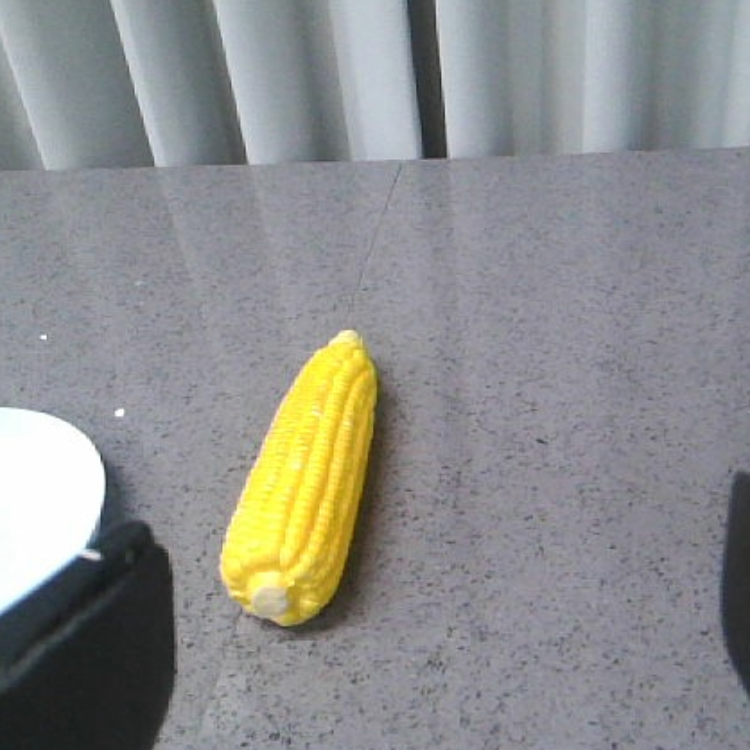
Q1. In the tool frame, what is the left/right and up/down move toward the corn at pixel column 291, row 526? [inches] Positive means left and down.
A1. (2.4, 4.7)

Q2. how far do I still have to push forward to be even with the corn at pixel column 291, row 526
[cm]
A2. 19.8

